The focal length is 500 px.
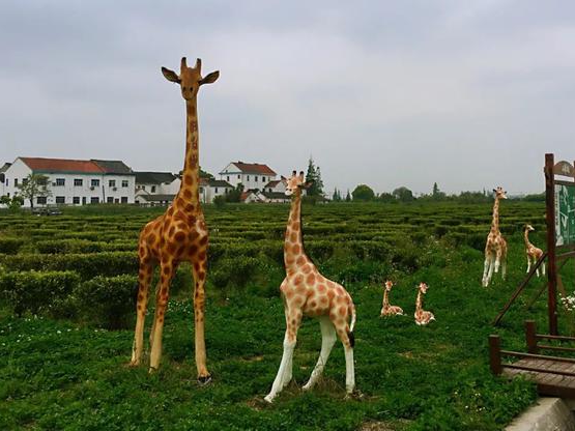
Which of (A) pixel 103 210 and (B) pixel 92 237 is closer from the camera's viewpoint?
(B) pixel 92 237

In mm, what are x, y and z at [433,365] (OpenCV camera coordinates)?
(1883, 1929, 6440)

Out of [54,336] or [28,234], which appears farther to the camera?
[28,234]

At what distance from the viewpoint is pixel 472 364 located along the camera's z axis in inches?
250

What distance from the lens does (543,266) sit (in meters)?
13.1

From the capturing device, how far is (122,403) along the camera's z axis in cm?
517

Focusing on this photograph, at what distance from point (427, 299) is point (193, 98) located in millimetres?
6290

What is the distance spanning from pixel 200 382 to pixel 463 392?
2.93 m

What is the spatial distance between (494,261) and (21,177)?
60.7 meters

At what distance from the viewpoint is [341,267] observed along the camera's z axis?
12.8m

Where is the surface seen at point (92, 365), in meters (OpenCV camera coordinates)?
(-2.45, 1.89, 6.38)

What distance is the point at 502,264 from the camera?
11593 millimetres

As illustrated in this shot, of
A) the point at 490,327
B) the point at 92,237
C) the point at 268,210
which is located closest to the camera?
the point at 490,327

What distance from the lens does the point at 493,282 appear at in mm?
11240

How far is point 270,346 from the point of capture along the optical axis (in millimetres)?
7384

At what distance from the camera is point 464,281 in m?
11.5

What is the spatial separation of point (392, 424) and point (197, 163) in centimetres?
376

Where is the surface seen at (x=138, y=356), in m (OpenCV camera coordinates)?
(-1.86, 1.76, 6.30)

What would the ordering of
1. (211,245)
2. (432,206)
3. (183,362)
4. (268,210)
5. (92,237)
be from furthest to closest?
(432,206), (268,210), (92,237), (211,245), (183,362)

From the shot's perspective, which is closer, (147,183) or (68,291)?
(68,291)

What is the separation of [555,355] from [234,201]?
57.3 meters

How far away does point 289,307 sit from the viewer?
5.42 meters

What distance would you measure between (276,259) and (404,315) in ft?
16.2
